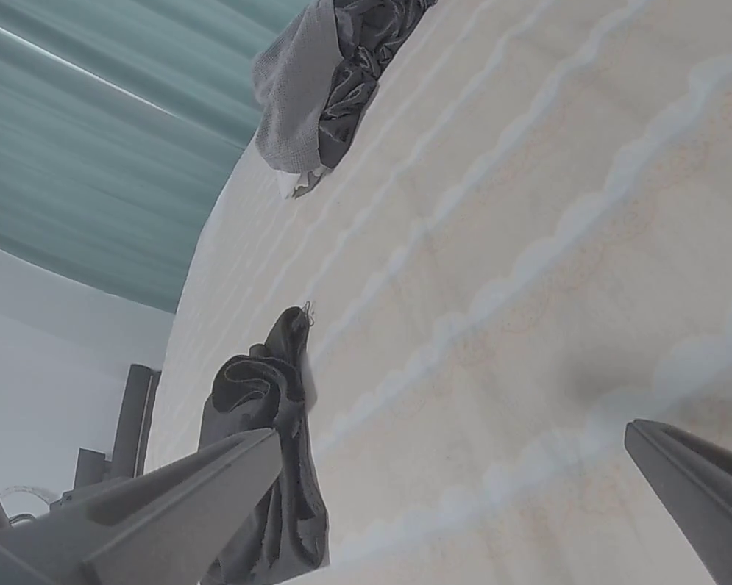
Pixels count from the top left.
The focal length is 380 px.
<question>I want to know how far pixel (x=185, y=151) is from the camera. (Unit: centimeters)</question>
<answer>182.5 centimeters</answer>
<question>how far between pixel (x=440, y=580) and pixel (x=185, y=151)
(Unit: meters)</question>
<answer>2.104 meters</answer>
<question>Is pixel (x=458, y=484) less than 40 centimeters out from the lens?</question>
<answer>yes</answer>
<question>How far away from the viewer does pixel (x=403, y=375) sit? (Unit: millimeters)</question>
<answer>215 millimeters</answer>
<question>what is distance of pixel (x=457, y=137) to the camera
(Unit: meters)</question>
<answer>0.236 meters</answer>
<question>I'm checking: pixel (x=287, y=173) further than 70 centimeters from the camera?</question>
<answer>no</answer>
